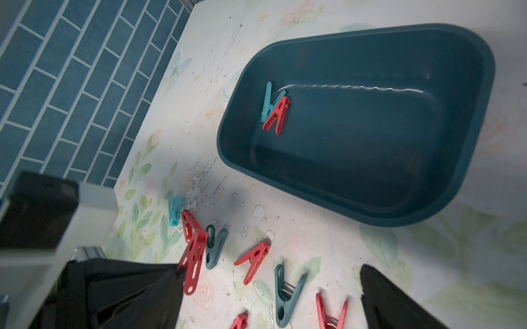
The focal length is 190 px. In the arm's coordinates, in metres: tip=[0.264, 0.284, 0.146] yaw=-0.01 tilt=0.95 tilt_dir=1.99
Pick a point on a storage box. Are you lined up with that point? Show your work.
Storage box: pixel (342, 182)
Spot straight below the gripper: (328, 260)
Error right in the image ≈ 0.025 m
Error up in the image ≈ 0.080 m
Image right, in the arm's axes = (cos(yaw), sin(yaw)) = (cos(-0.01), sin(-0.01)) = (1.000, -0.010)
Image up, in the arm's axes = (-sin(yaw), cos(yaw)) = (0.010, 1.000)
Move = error right · image right + error up · image up = 0.025 · (1.000, -0.010) + 0.080 · (0.010, 1.000) = (0.026, 0.080) m
Target = tip + move = (0.264, 0.284) + (0.026, 0.080) = (0.290, 0.364) m
Length of the move = √(0.026² + 0.080²) = 0.084 m
Lined up (within 0.02 m)? 0.084 ≥ 0.02, so no
